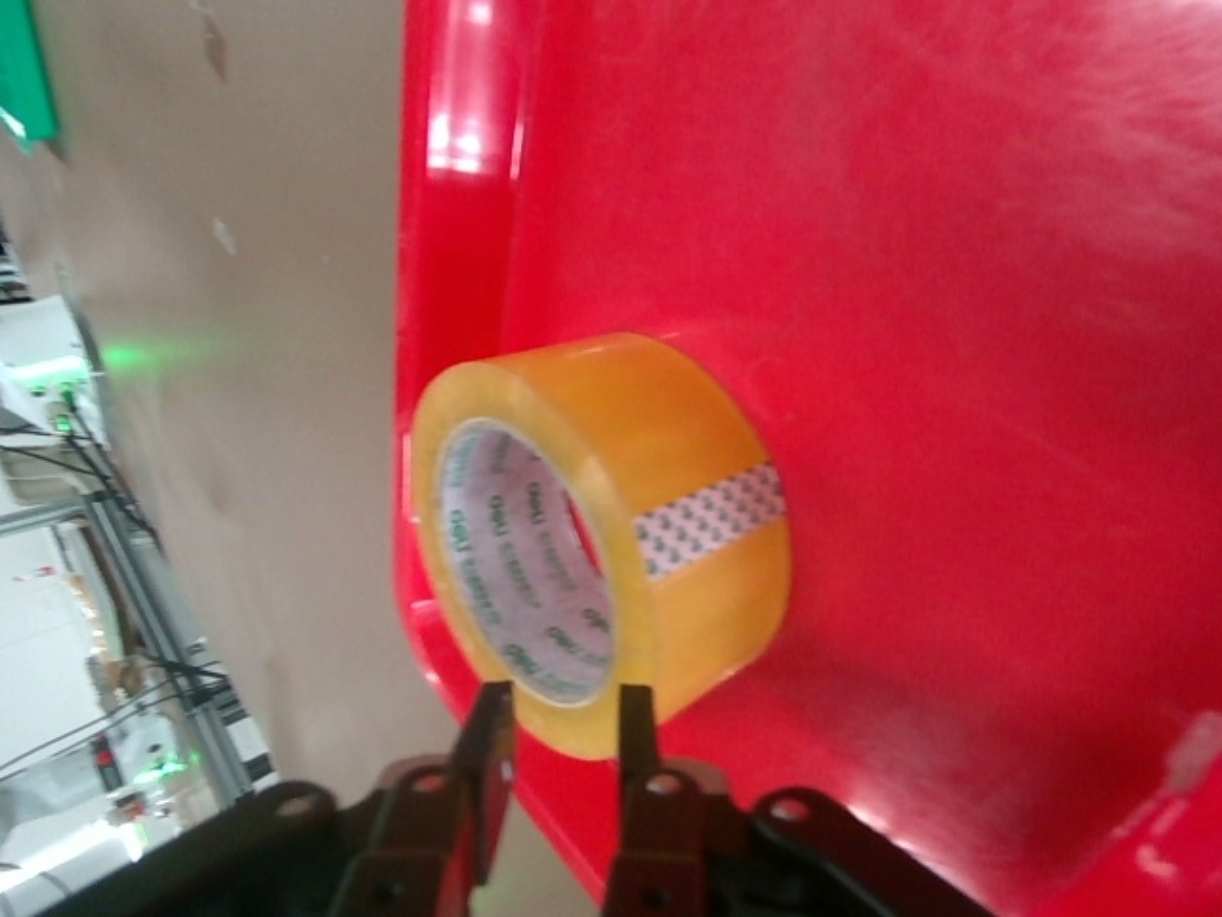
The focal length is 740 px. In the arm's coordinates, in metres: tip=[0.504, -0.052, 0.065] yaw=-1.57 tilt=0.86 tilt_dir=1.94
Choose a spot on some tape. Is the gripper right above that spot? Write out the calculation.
Tape: at (600, 505)
Where the gripper would land: (747, 613)
Gap right in the picture ≈ -0.008 m
Gap up in the picture ≈ 0.046 m
Picture right, in the arm's axes = (cos(yaw), sin(yaw)) = (cos(-1.57), sin(-1.57)) = (0.001, -1.000)
Picture up, in the arm's axes = (-sin(yaw), cos(yaw)) = (1.000, 0.001)
Move = gap right × picture right + gap up × picture up = -0.008 × (0.001, -1.000) + 0.046 × (1.000, 0.001) = (0.046, 0.008) m
Target = tip + move = (0.504, -0.052) + (0.046, 0.008) = (0.550, -0.044) m
Length of the move = √(0.046² + 0.008²) = 0.047 m
Lined up (within 0.02 m)? 0.047 ≥ 0.02, so no
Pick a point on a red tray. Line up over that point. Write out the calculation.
Red tray: at (927, 224)
Where the gripper would land: (747, 613)
Gap right in the picture ≈ 0.035 m
Gap up in the picture ≈ 0.105 m
Picture right, in the arm's axes = (cos(yaw), sin(yaw)) = (cos(-1.57), sin(-1.57)) = (0.001, -1.000)
Picture up, in the arm's axes = (-sin(yaw), cos(yaw)) = (1.000, 0.001)
Move = gap right × picture right + gap up × picture up = 0.035 × (0.001, -1.000) + 0.105 × (1.000, 0.001) = (0.105, -0.035) m
Target = tip + move = (0.504, -0.052) + (0.105, -0.035) = (0.609, -0.087) m
Length of the move = √(0.105² + (-0.035)²) = 0.111 m
Lined up before the move (within 0.02 m)? 0.111 ≥ 0.02, so no
